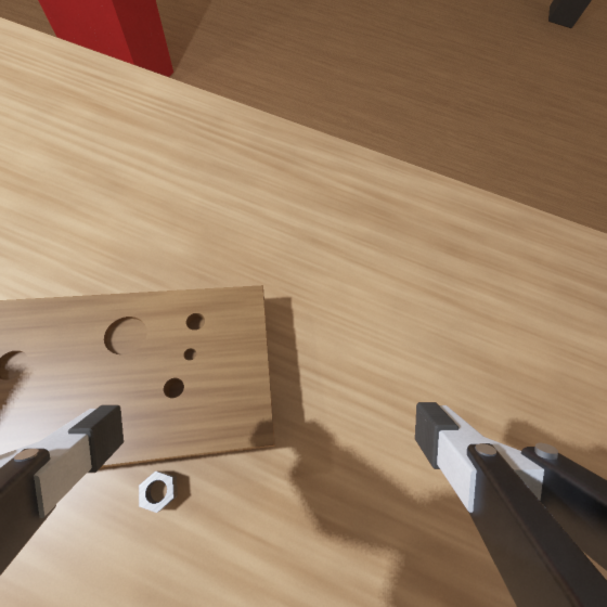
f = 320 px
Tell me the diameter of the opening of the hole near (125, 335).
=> roughly 2 cm
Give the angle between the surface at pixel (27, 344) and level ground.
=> roughly 0 degrees
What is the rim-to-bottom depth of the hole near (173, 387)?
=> roughly 1 cm
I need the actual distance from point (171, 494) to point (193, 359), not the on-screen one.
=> roughly 7 cm
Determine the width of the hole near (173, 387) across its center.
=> roughly 1 cm
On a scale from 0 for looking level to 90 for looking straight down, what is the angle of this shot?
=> roughly 64 degrees
